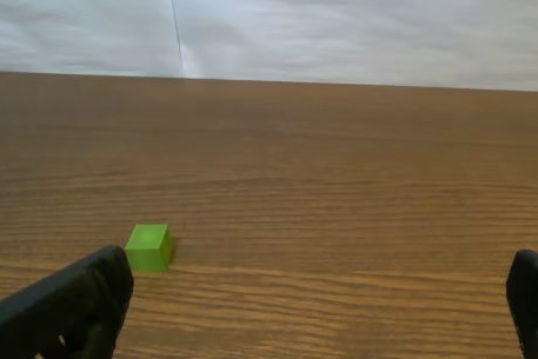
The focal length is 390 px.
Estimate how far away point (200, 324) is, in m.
0.27
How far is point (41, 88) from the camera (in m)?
0.59
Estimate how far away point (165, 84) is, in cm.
61.6
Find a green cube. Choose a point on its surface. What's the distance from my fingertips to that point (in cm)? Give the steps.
Where the fingertips would meet: at (318, 269), depth: about 9.9 cm
Green cube: at (150, 245), depth: about 29.9 cm
Ahead = object depth - fingertip depth = 29.9 - 9.9 = 20.0 cm
Right of the fingertips: about -13.0 cm
Down from the fingertips: about 4.3 cm
Distance = sqrt(ahead^2 + right^2 + down^2) = sqrt(20.0^2 + (-13.0)^2 + 4.3^2) = 24.2 cm
